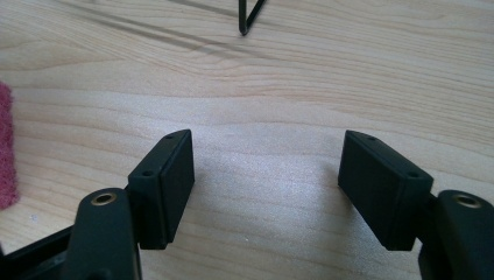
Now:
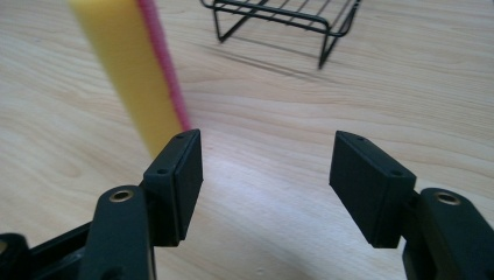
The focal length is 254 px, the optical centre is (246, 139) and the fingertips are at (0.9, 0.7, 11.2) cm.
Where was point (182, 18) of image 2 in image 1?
out of view
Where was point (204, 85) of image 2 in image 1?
[54, 74]
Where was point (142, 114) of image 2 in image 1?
out of view
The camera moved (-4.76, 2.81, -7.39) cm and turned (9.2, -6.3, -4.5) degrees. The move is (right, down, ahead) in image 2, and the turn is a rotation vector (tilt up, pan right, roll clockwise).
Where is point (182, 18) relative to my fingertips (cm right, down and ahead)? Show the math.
In image 1: out of view, so can't triangulate
Depth by eye ≈ 30.3 cm
Right of the camera ≈ -7.7 cm
Down from the camera ≈ -14.6 cm
From the fingertips = (right, down, depth) - fingertips = (-7.7, -14.6, 30.3) - (0.9, 0.7, 11.2) = (-8.6, -15.3, 19.1) cm
Between the fingers? no
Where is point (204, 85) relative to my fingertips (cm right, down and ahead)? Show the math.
In image 1: (54, 74)
Lens distortion: small
Without the rotation = (54, 74) rotated by (-9.2, 6.3, 4.5) degrees = (103, 107)
Shift in x = 103 - 204 = -101 px
Pixels from centre = 103 - 246 = -143 px
Depth = (focal length * move right - pixels from centre * move ahead) / shift = (254 * (-4.76) - (-143) * (-7.39)) / (-101) = (-1209.04 - 1056.77) / (-101) = -2265.81 / (-101) = 22.4 cm
Right of the camera = (x - centre x) * depth / focal length = (204 - 246) * 22.4 / 254 = -3.7 cm
Down from the camera = (y - centre y) * depth / focal length = (85 - 139) * 22.4 / 254 = -4.8 cm
From the fingertips = (right, down, depth) - fingertips = (-3.7, -4.8, 22.4) - (0.9, 0.7, 11.2) = (-4.6, -5.5, 11.2) cm
Between the fingers? no
